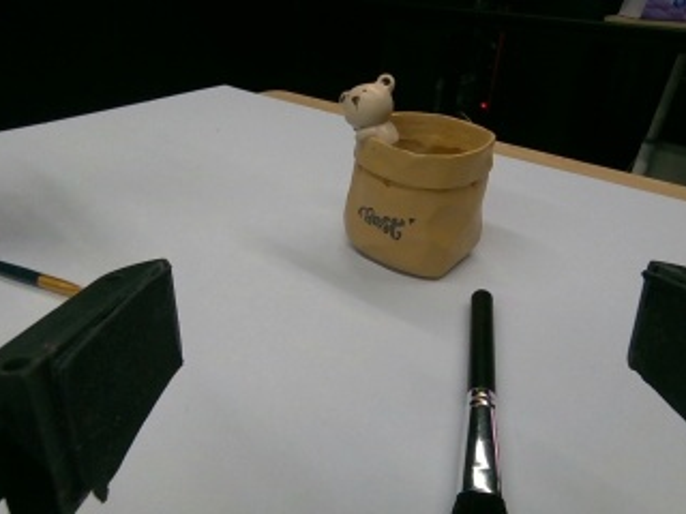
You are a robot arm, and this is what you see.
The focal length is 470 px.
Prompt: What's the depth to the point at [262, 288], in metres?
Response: 0.266 metres

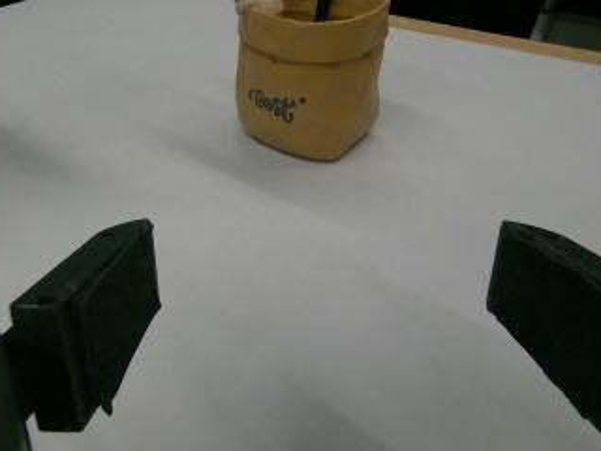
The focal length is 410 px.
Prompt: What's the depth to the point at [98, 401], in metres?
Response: 0.066 metres

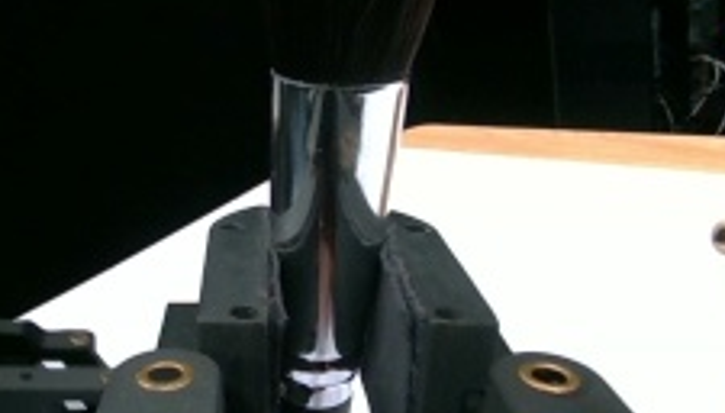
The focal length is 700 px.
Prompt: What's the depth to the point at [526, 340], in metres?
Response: 0.326 metres

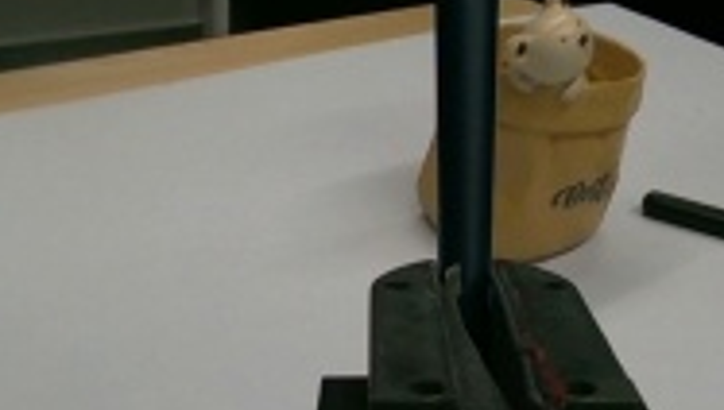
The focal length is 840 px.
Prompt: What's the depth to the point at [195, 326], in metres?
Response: 0.290 metres

